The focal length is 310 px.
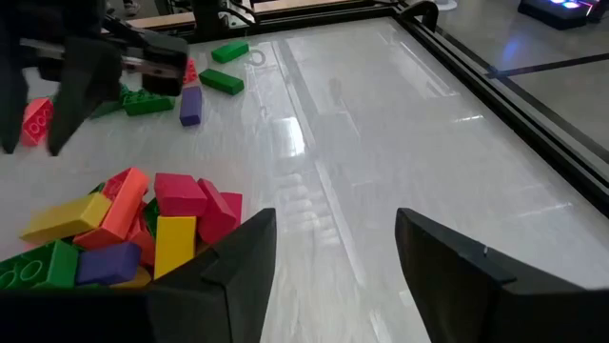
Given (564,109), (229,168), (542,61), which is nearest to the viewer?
(229,168)

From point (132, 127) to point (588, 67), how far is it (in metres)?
2.607

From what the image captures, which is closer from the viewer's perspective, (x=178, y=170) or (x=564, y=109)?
(x=178, y=170)

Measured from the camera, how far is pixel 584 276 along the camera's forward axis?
24.6 cm

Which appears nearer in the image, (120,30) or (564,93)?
(120,30)

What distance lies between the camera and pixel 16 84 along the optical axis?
193mm

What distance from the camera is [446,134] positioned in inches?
14.79

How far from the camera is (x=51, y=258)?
0.205 metres

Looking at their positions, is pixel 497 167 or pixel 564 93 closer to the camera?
pixel 497 167

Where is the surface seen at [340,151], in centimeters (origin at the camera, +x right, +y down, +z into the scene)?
(4.4, -2.4, 36.6)

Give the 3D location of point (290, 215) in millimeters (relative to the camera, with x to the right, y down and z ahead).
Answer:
(-12, 42, 307)

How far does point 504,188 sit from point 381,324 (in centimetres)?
19.3

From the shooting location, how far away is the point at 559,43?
2.194 m

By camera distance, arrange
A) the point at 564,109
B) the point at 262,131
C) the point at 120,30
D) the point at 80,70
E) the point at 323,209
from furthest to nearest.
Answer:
1. the point at 564,109
2. the point at 262,131
3. the point at 323,209
4. the point at 120,30
5. the point at 80,70

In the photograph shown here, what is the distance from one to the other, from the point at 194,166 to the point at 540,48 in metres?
2.684

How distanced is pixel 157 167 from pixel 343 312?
266 millimetres

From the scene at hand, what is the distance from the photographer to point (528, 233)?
276 mm

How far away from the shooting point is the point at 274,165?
14.09 inches

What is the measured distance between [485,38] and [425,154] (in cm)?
251.5

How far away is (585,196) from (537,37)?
8.710ft

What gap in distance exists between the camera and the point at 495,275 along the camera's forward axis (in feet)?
0.202

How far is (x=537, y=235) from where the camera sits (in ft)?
0.898

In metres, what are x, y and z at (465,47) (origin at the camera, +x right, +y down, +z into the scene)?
(1.176, -0.905, 2.238)
